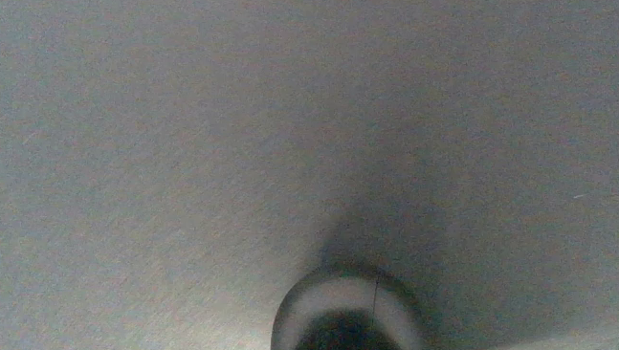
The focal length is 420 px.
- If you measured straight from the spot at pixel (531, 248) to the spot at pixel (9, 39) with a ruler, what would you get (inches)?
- Somewhere around 7.1 inches.
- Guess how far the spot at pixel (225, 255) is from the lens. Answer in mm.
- Somewhere near 129 millimetres.
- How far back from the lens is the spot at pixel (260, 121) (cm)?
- 12.6 centimetres.
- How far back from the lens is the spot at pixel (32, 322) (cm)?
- 14.3 centimetres.
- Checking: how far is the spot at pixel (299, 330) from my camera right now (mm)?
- 94 millimetres or so.
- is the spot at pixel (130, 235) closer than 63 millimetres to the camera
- No
